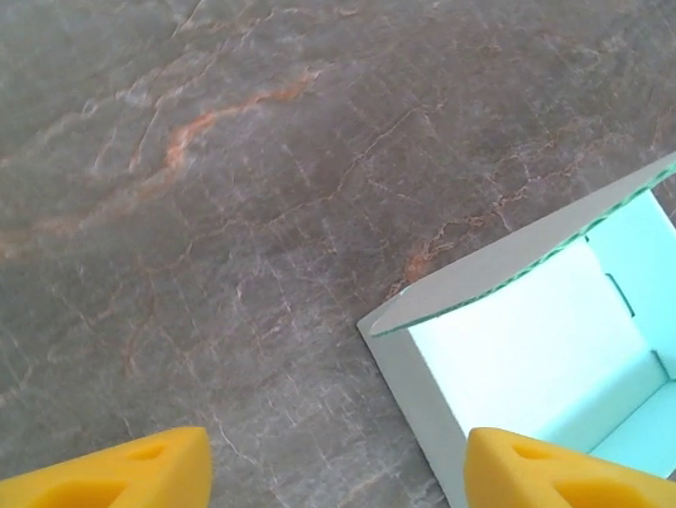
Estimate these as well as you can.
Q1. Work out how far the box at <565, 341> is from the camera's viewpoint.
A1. Its depth is about 0.238 metres.

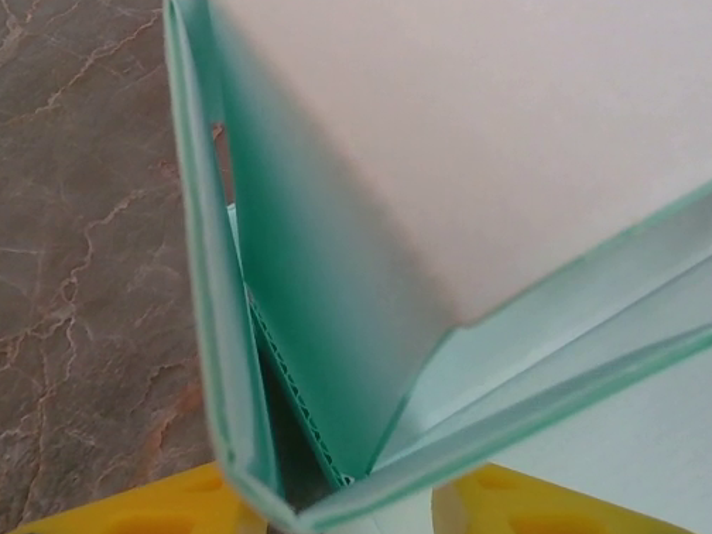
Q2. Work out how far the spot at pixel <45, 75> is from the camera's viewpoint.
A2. Its depth is about 0.153 metres.

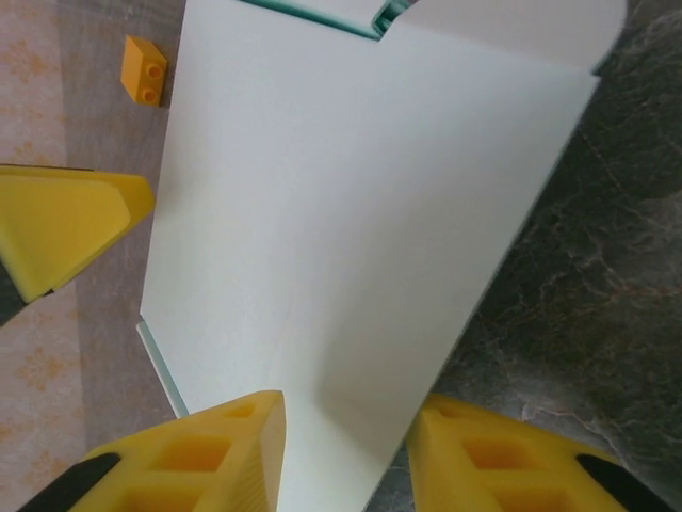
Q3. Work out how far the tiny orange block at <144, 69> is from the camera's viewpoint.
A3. Its depth is about 0.260 metres.

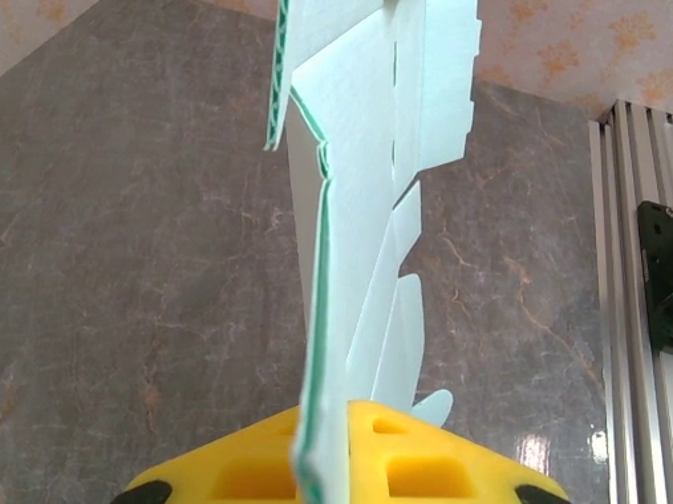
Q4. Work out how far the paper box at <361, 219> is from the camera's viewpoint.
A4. Its depth is about 0.179 metres.

